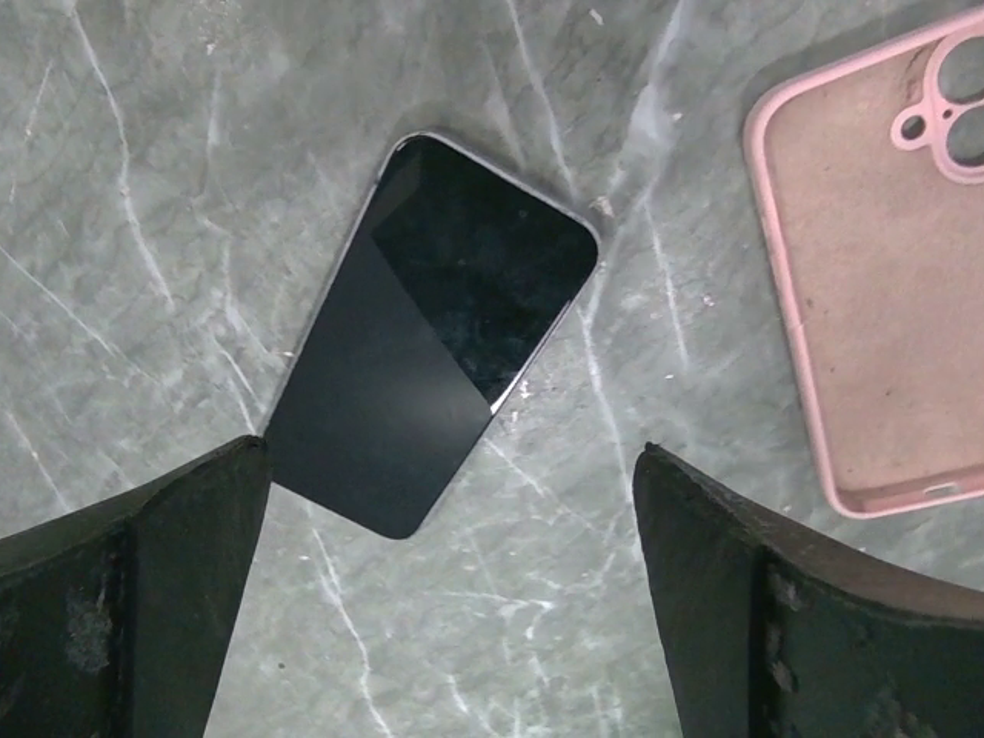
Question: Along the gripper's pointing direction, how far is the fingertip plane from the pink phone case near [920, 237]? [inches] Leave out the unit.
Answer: 3.0

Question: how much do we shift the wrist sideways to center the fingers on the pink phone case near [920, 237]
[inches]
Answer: right by 5.4

